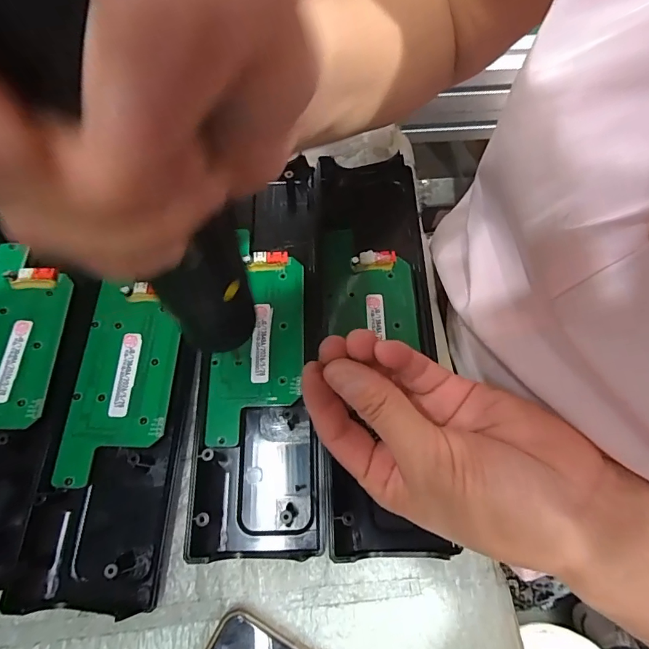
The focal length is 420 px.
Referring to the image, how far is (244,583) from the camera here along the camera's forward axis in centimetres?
21.9

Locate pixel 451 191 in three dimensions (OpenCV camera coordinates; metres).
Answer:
(0.320, -0.335, 1.071)

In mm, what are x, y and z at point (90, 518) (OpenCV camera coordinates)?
(-125, 103, 226)

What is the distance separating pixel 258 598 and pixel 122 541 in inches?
3.03

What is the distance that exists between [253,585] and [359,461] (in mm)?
94

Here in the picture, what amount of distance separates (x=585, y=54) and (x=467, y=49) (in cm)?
15.0

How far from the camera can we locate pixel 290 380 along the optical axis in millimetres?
245

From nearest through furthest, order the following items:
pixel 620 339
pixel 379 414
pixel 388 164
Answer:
pixel 620 339
pixel 379 414
pixel 388 164

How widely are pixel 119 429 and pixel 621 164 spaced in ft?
0.823

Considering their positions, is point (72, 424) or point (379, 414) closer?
point (379, 414)

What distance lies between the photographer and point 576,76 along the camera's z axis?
0.420 feet

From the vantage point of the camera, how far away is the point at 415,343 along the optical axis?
25.5 cm

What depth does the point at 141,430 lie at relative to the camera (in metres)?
0.234

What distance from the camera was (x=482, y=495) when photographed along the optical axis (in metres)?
0.150

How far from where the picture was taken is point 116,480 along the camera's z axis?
0.762 ft

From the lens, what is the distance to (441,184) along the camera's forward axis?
42.39 inches

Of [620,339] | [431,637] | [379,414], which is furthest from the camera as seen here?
[431,637]

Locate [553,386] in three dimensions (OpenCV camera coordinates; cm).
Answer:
(10.1, 2.8, 18.7)

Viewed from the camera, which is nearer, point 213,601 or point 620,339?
point 620,339

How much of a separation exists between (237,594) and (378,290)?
0.608 feet

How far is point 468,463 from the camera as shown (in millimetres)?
152

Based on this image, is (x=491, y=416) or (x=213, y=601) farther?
(x=213, y=601)
